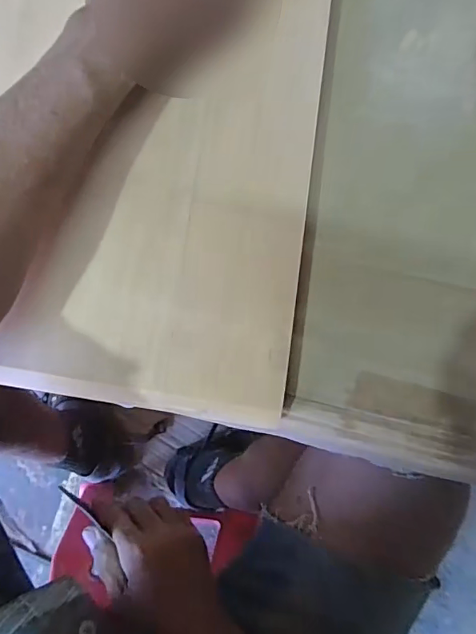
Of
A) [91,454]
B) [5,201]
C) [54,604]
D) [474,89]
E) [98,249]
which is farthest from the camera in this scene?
[91,454]

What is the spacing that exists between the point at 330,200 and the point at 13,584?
0.387 meters

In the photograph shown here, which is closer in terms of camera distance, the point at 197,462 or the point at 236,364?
the point at 236,364

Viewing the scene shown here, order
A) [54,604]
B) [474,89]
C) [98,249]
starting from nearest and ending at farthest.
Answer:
[98,249] < [474,89] < [54,604]

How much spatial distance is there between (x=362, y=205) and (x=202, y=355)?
13.0cm

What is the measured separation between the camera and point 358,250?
27.5 centimetres

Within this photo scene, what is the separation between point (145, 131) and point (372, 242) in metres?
0.146

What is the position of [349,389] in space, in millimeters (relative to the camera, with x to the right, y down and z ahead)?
(60, 39, 267)

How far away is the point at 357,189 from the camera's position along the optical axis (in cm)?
27.7

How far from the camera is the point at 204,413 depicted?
0.831 ft

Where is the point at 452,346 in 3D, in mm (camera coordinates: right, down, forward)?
(116, 15, 267)

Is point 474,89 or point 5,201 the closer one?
point 5,201

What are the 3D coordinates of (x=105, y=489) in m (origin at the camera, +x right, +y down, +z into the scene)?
(-0.213, 0.270, 0.735)

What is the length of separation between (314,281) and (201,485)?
424 mm

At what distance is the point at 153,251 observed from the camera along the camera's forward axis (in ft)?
0.816

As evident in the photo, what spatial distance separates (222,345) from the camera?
249 mm

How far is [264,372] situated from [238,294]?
0.044m

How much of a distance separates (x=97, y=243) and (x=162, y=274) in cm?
4.0

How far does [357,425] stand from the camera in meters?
0.271

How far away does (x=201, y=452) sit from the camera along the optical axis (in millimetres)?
645

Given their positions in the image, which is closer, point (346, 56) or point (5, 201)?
point (5, 201)

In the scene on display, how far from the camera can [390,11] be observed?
27.8cm

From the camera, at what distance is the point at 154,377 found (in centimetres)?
24.8
